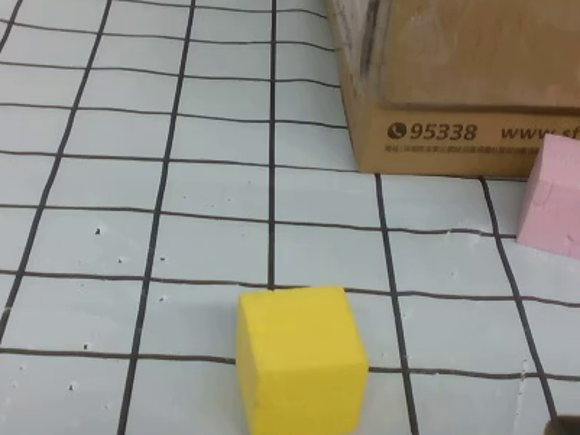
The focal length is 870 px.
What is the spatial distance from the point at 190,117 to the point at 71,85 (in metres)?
0.070

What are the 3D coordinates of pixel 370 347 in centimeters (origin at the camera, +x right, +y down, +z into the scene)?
(3.1, 5.0, 33.5)

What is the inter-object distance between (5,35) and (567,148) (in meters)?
0.320

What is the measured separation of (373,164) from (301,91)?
3.34 inches

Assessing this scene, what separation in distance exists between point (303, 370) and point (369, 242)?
0.397 feet

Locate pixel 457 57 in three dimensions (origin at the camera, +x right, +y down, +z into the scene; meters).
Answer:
(0.071, -0.068, 0.375)

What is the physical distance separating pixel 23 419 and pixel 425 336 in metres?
0.154

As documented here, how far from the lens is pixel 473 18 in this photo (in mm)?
362

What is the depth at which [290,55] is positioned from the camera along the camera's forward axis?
0.517 metres

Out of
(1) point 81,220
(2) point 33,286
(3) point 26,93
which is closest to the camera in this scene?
(2) point 33,286

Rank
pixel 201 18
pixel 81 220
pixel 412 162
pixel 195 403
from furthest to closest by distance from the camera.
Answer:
pixel 201 18 > pixel 412 162 > pixel 81 220 > pixel 195 403

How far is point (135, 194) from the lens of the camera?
1.313ft

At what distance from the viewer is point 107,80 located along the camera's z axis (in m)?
0.479

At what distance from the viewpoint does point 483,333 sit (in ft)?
1.136

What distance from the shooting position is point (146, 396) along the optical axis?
0.307 m

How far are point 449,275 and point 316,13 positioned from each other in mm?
253

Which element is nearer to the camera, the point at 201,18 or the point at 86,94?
the point at 86,94

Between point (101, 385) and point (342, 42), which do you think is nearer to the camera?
point (101, 385)

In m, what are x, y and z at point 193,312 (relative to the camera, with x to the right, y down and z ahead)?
(-0.038, 0.038, 0.342)

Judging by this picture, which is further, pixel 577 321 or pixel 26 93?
pixel 26 93

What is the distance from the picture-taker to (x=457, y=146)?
1.350 ft

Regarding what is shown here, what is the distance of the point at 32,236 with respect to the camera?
0.371 metres

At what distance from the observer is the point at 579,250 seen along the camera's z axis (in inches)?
15.05
